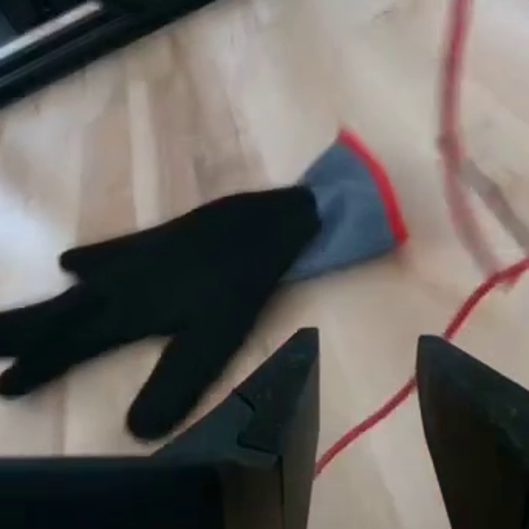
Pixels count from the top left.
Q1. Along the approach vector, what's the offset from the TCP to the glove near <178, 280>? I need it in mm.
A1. around 136 mm

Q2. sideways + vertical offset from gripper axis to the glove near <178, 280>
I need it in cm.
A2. 8 cm left, 4 cm down

